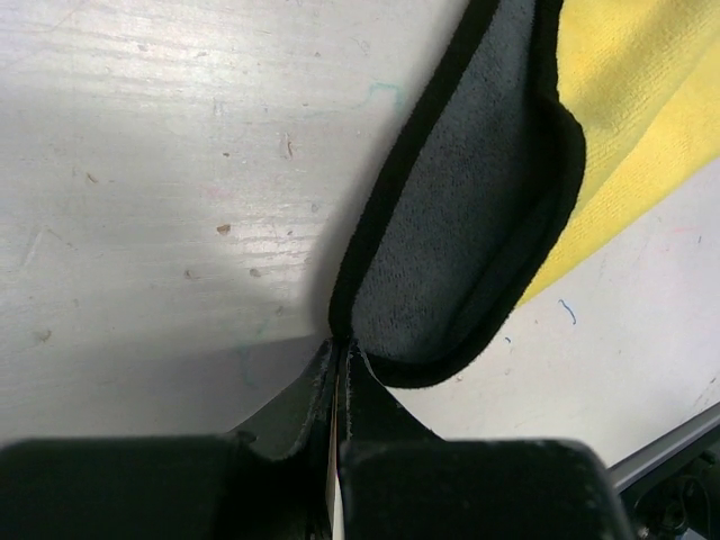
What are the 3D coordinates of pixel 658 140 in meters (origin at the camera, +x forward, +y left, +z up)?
(0.213, -0.143, 0.066)

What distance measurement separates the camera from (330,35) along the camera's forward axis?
4.81 inches

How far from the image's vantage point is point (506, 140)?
16.5cm

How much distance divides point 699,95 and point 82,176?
0.882 ft

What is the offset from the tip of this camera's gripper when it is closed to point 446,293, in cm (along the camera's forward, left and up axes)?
(2.2, -3.9, 1.7)

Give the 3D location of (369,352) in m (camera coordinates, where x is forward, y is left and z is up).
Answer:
(0.159, -0.001, -0.029)

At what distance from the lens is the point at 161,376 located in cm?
12.4

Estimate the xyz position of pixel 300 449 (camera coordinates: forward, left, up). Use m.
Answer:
(0.064, 0.010, -0.026)

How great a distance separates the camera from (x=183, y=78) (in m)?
0.107

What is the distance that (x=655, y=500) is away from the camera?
0.340 meters

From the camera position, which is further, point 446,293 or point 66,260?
point 446,293

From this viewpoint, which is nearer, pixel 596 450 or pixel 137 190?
pixel 137 190

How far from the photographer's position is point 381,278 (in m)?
0.154

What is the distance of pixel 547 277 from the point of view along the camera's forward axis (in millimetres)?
201

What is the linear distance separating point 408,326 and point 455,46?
0.098 meters

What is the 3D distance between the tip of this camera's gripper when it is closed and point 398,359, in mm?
29

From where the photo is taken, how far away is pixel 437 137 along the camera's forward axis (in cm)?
15.0

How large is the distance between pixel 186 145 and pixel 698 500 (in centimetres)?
45.3

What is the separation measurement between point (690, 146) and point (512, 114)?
0.133 metres

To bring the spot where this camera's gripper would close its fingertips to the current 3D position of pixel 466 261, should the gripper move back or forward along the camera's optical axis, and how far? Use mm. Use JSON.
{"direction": "forward", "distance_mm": 23}

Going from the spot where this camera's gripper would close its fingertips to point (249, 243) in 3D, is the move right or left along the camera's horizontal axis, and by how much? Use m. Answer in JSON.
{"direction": "left", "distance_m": 0.026}

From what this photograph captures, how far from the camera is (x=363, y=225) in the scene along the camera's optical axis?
0.476 ft

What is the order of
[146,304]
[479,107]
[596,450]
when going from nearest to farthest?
[146,304] < [479,107] < [596,450]

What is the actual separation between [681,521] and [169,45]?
47.8 centimetres

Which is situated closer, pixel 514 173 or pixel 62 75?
pixel 62 75

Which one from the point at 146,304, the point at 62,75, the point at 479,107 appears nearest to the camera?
the point at 62,75
